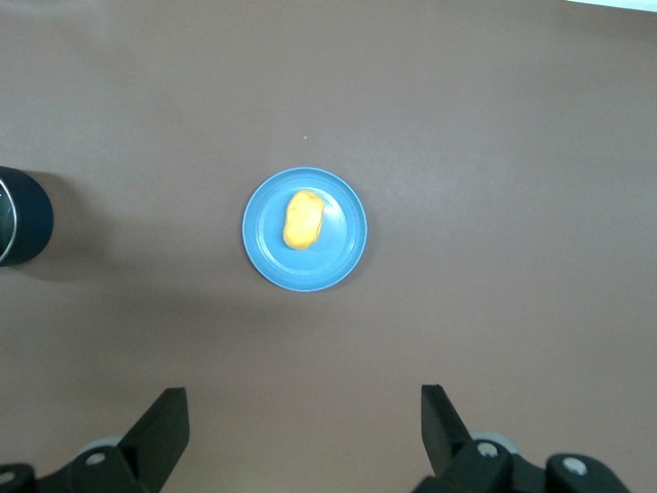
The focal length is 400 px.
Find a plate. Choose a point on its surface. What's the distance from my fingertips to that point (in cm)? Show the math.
Where the fingertips would meet: pixel (304, 392), depth: about 16.4 cm
Plate: pixel (315, 267), depth: about 65.6 cm
Forward = object depth - fingertip depth = 65.6 - 16.4 = 49.2 cm
Right of the fingertips: about -1.5 cm
Down from the fingertips: about -2.8 cm
Distance = sqrt(forward^2 + right^2 + down^2) = sqrt(49.2^2 + (-1.5)^2 + (-2.8)^2) = 49.3 cm
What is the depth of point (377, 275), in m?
0.67
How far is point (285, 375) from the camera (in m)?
0.68
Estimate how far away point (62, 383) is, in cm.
66.7
